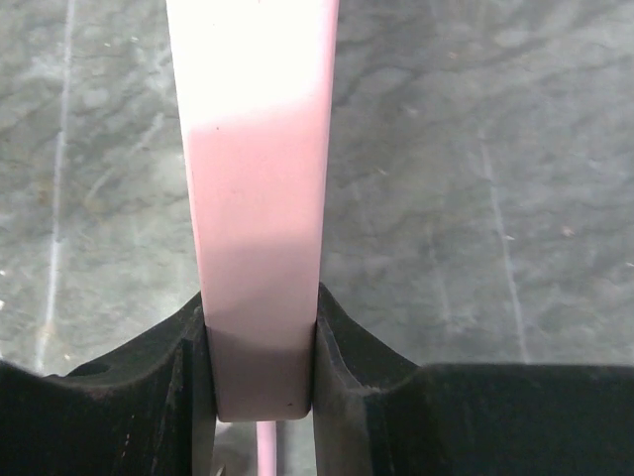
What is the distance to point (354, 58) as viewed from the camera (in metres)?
0.14

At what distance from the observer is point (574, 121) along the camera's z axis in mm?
140

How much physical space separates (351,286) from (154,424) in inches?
3.80

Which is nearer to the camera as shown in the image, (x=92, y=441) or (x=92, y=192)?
(x=92, y=441)

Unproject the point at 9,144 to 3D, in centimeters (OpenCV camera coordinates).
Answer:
(-12.0, -3.7, 15.7)

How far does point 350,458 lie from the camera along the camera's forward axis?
0.06 metres

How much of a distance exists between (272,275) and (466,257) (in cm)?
7.6

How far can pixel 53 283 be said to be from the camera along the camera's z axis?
16.6 cm

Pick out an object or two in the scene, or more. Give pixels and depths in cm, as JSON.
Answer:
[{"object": "pink bar", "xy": [253, 197], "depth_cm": 9.7}]

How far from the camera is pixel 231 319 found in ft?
0.35

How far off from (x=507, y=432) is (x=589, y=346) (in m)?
0.14

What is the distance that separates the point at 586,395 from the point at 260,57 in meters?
0.08

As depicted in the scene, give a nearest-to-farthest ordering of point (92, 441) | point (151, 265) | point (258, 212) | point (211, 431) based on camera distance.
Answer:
point (92, 441) → point (258, 212) → point (211, 431) → point (151, 265)

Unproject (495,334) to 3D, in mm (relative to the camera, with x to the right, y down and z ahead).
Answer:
(61, 33, 153)

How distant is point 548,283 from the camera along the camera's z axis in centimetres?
14.9

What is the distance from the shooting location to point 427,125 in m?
0.14

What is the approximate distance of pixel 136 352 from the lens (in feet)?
0.27

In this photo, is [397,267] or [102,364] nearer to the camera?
[102,364]
